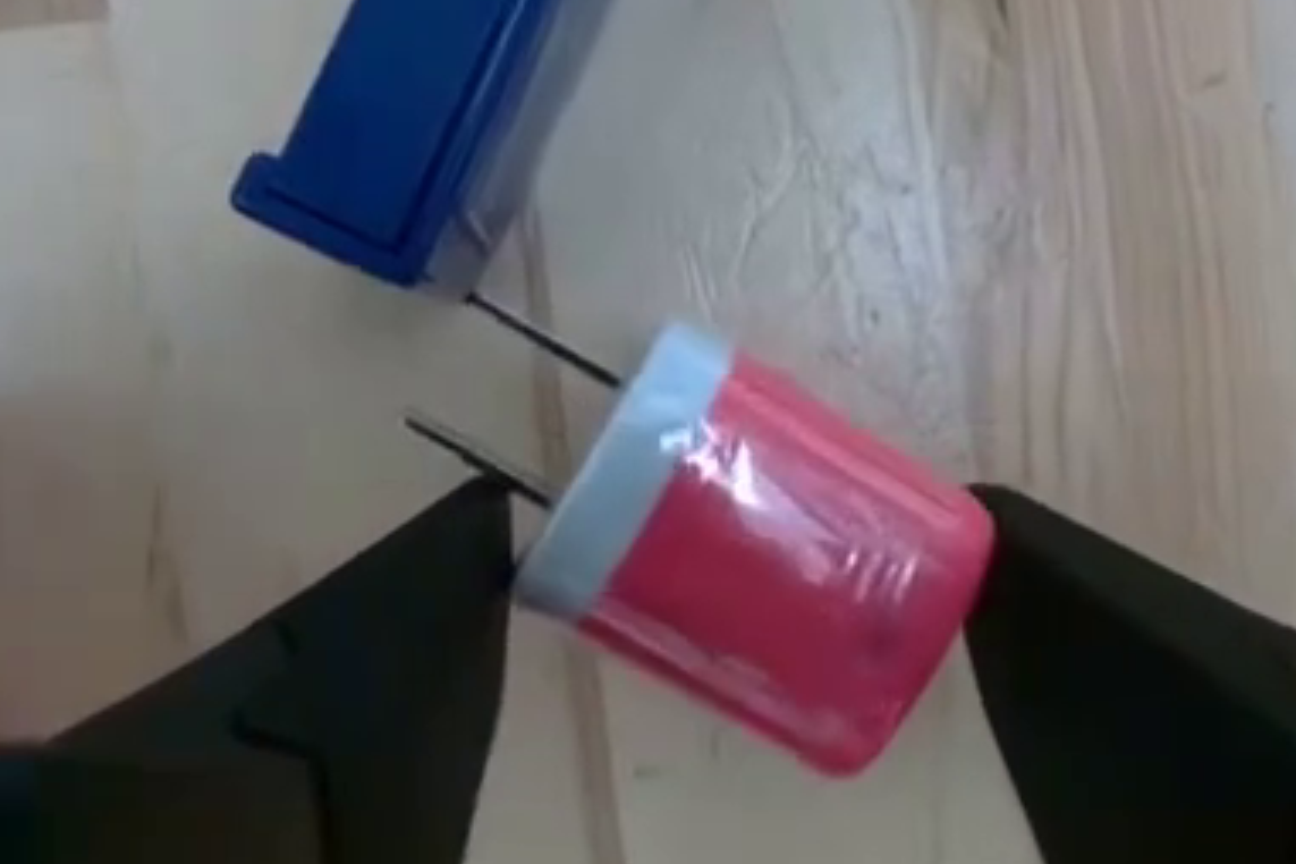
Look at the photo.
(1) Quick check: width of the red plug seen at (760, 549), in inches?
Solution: 1.3 inches
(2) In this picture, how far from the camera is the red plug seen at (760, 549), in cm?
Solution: 8.5 centimetres
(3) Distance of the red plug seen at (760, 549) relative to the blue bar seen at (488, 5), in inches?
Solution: 1.9 inches
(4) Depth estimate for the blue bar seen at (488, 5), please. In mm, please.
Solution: 87 millimetres
